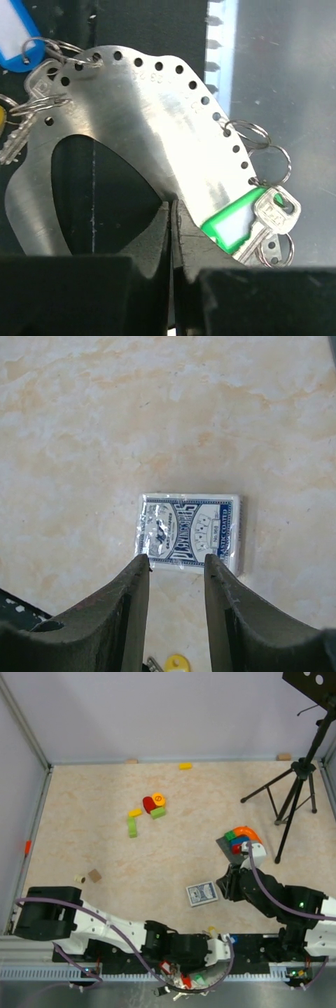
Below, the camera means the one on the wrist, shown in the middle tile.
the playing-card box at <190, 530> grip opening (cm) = 6.3
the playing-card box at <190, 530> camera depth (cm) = 27.4
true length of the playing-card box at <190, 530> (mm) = 89
